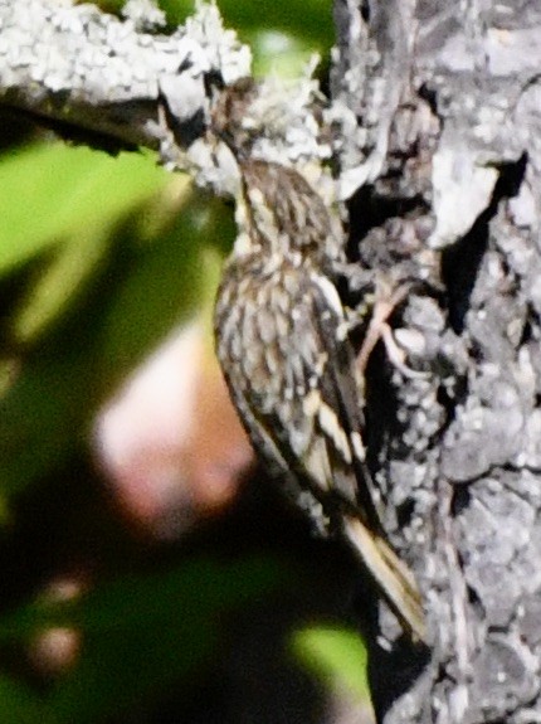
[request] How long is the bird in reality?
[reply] ~12.0 centimeters
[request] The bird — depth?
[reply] ~53.2 centimeters
